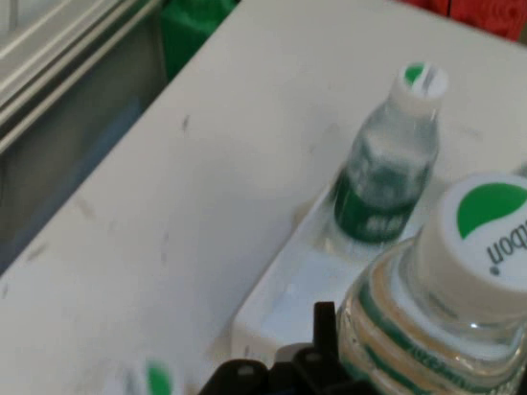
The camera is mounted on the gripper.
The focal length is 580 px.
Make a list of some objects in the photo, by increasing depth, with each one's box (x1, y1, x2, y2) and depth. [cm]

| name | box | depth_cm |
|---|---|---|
| white plastic tray | [232, 179, 445, 365] | 48.4 |
| green object | [162, 0, 237, 80] | 80.5 |

